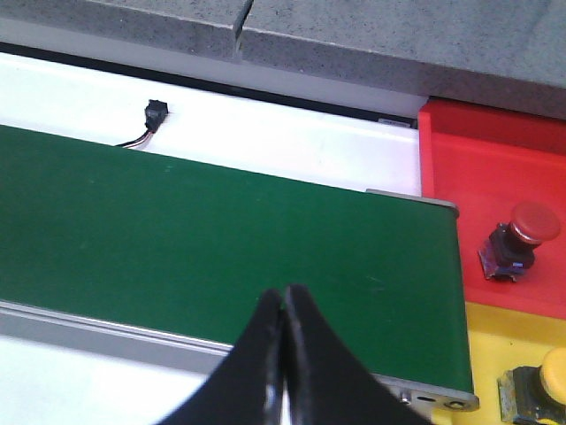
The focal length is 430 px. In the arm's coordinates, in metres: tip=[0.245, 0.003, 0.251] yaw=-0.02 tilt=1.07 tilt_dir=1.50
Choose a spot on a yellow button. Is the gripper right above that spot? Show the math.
Yellow button: at (553, 371)
Going straight down, the gripper lands: below the picture
Gap right in the picture ≈ 0.183 m
Gap up in the picture ≈ 0.048 m
Picture right, in the arm's axes = (cos(yaw), sin(yaw)) = (cos(-0.02), sin(-0.02)) = (1.000, -0.020)
Picture up, in the arm's axes = (-sin(yaw), cos(yaw)) = (0.020, 1.000)
Move = gap right × picture right + gap up × picture up = 0.183 × (1.000, -0.020) + 0.048 × (0.020, 1.000) = (0.184, 0.044) m
Target = tip + move = (0.245, 0.003) + (0.184, 0.044) = (0.429, 0.047) m
Distance to move = √(0.184² + 0.044²) = 0.189 m
Lined up (within 0.02 m)? 0.189 ≥ 0.02, so no
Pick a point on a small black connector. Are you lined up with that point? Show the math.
Small black connector: at (156, 111)
Going straight down, the gripper lands: below the picture
Gap right in the picture ≈ -0.129 m
Gap up in the picture ≈ 0.345 m
Picture right, in the arm's axes = (cos(yaw), sin(yaw)) = (cos(-0.02), sin(-0.02)) = (1.000, -0.020)
Picture up, in the arm's axes = (-sin(yaw), cos(yaw)) = (0.020, 1.000)
Move = gap right × picture right + gap up × picture up = -0.129 × (1.000, -0.020) + 0.345 × (0.020, 1.000) = (-0.122, 0.348) m
Target = tip + move = (0.245, 0.003) + (-0.122, 0.348) = (0.123, 0.351) m
Distance to move = √((-0.122)² + 0.348²) = 0.369 m
Lined up (within 0.02 m)? 0.369 ≥ 0.02, so no
